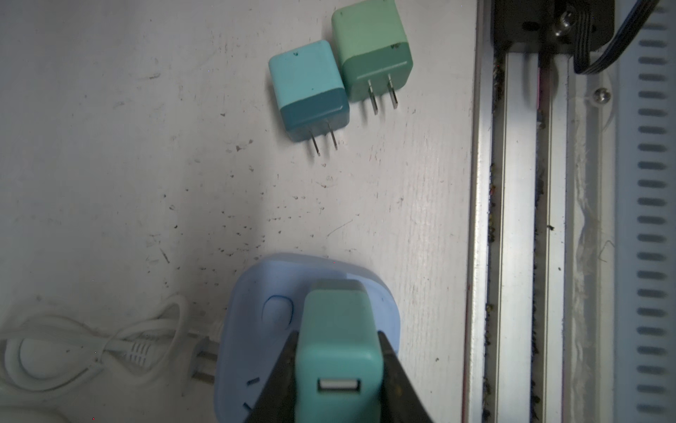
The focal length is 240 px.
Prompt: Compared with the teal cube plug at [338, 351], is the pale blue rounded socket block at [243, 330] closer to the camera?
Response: no

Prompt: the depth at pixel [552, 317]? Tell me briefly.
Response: The depth is 15.4 centimetres.

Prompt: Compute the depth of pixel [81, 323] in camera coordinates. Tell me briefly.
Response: Depth: 16.5 centimetres.

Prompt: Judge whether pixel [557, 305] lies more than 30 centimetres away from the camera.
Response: no

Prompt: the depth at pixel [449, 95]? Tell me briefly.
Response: I'd estimate 16.4 centimetres.

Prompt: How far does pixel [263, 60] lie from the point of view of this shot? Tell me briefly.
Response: Around 17.0 centimetres.

